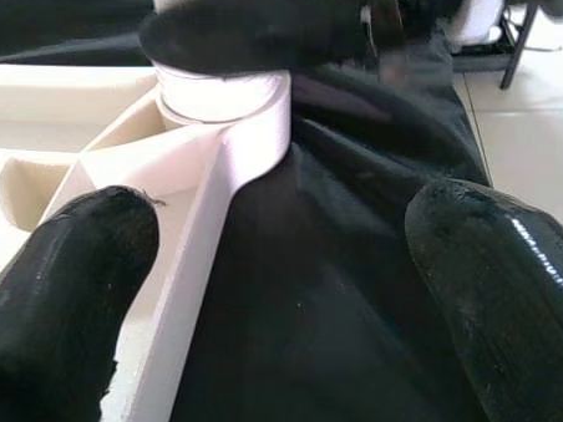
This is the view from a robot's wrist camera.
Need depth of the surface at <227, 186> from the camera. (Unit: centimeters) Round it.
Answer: 23 cm
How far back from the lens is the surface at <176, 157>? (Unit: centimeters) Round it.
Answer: 21 cm
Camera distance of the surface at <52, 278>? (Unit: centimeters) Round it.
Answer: 7 cm
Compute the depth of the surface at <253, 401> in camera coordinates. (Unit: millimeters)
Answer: 190 mm
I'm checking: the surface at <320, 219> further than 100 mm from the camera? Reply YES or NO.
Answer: YES
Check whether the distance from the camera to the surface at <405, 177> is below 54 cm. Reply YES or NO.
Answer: YES
